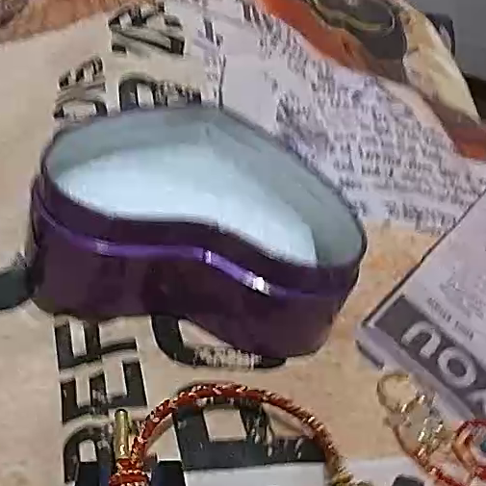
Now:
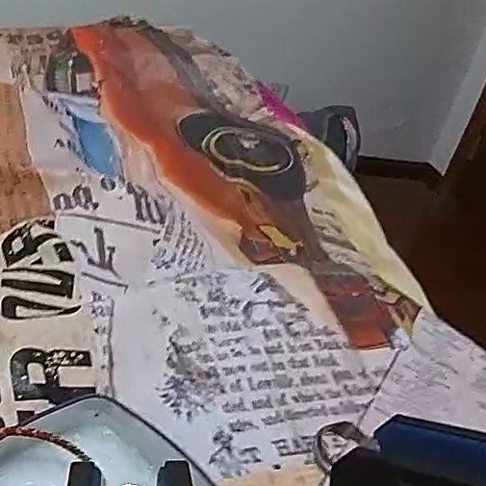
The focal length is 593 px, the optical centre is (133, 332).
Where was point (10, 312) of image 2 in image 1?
[119, 54]
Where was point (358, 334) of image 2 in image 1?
[463, 145]
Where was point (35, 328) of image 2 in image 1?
[145, 64]
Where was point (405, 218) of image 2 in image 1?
out of view
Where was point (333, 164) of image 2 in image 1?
[433, 36]
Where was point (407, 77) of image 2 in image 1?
out of view
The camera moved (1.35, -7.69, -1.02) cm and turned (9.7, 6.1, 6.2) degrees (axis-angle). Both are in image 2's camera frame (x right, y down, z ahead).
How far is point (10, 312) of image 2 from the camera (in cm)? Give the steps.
Same point in image 1: (119, 54)
Lens distortion: too large to triangulate
Depth ≈ 29.4 cm
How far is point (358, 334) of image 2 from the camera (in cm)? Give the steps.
Same point in image 1: (463, 145)
Lens distortion: too large to triangulate
Depth ≈ 34.4 cm
